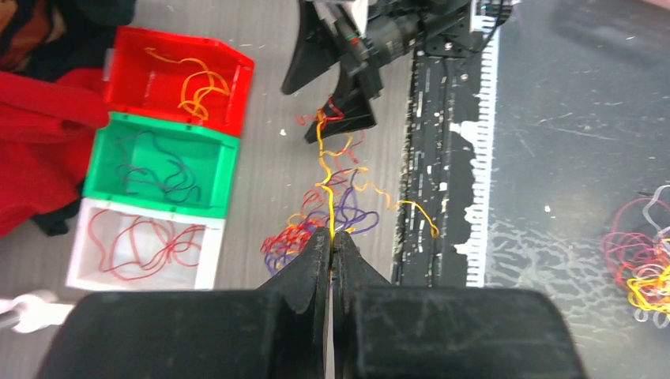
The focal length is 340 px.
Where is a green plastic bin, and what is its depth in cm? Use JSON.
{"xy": [161, 169], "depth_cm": 53.2}
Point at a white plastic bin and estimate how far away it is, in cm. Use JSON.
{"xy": [166, 244], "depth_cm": 52.6}
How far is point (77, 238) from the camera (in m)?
0.452
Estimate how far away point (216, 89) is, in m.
0.535
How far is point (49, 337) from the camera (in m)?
0.525
